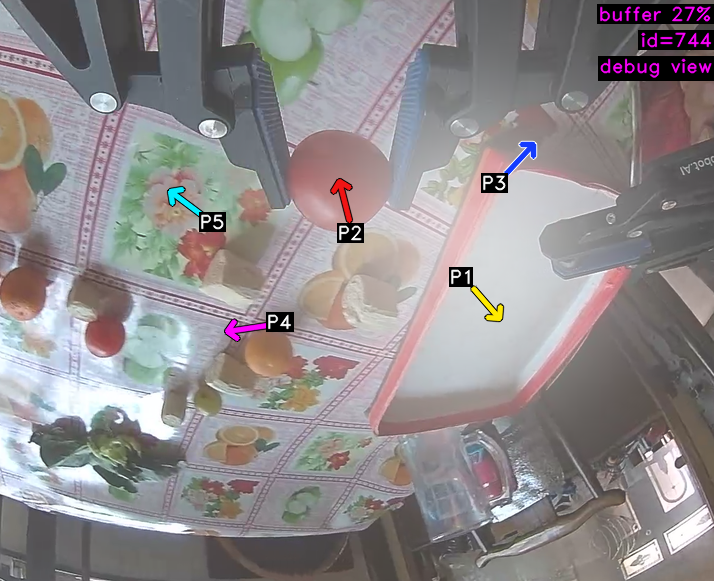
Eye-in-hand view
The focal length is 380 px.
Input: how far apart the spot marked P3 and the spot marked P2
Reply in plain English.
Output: They're about 17.6 cm apart.
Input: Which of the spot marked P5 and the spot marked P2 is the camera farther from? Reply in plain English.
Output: It's the spot marked P5.
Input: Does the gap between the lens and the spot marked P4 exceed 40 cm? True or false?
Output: False
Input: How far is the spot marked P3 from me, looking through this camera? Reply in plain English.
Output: Around 21.4 cm.
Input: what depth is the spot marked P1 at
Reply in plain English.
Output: That's 33.0 cm.
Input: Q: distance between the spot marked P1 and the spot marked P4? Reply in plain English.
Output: 23.6 cm
